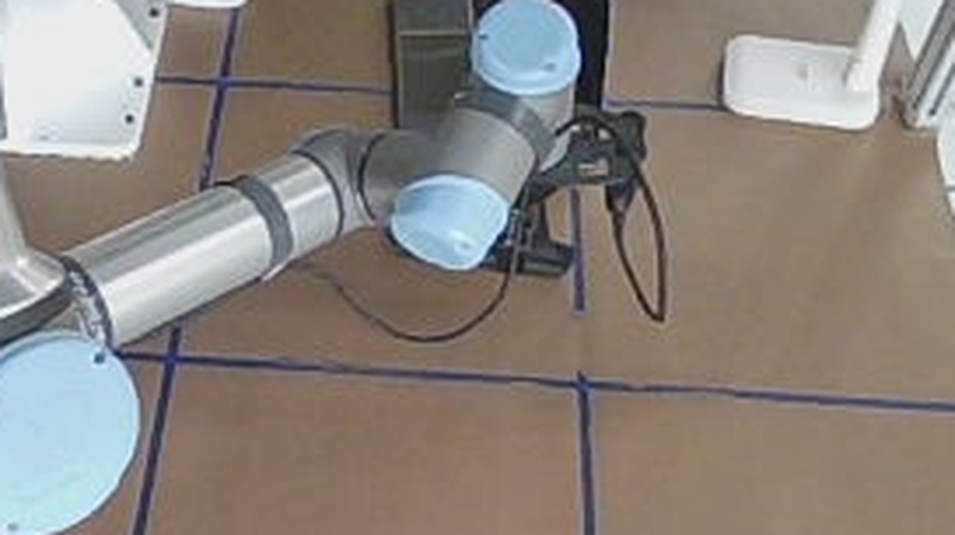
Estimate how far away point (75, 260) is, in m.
0.88
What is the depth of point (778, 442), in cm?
120.1
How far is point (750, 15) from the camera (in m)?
1.56
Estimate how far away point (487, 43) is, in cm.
91.8
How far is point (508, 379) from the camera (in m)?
1.24
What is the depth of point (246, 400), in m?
1.23
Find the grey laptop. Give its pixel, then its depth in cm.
(432, 36), 150.9 cm
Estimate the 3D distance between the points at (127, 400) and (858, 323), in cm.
85.8
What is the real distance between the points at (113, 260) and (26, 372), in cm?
23.5
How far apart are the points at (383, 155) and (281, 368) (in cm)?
33.1
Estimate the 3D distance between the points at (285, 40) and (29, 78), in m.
0.31
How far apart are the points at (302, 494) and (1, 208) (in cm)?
54.0
